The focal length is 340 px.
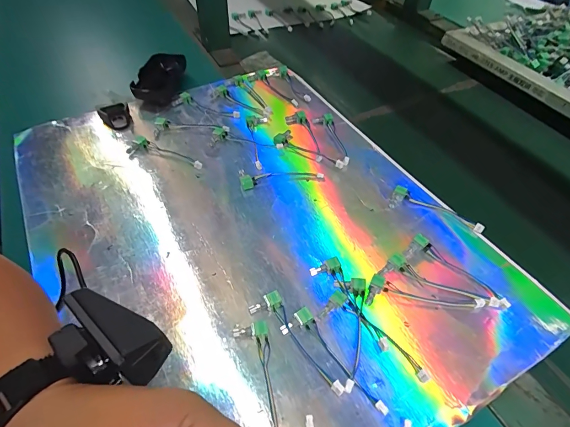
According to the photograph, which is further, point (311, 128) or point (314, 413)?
point (311, 128)

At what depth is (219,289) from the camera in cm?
30.3

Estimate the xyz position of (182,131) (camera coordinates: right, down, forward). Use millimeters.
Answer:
(-130, -104, 439)

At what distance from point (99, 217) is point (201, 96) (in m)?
0.236

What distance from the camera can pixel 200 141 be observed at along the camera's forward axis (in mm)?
427

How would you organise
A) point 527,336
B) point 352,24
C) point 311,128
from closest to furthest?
point 527,336, point 311,128, point 352,24

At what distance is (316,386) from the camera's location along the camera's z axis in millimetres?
249

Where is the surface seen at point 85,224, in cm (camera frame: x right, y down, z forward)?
(-19.9, 1.1, 34.3)

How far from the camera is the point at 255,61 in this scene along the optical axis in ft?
1.817

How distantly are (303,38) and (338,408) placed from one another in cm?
61.5

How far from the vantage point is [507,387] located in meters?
0.254

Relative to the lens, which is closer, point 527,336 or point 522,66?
point 527,336

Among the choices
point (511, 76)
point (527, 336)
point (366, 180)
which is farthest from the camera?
point (511, 76)

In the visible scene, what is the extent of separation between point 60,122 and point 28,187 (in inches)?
4.29

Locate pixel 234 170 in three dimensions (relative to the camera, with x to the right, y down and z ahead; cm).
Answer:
(-5.8, -4.9, 39.6)

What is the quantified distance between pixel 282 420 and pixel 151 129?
36.1 centimetres

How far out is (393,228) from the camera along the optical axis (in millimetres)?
345

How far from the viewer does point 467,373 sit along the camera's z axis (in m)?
0.253

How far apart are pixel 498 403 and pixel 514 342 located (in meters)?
0.049

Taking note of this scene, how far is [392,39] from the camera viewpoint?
0.684 meters

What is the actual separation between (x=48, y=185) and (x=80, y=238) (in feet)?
0.292

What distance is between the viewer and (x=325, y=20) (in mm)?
685

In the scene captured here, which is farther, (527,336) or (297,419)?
(527,336)
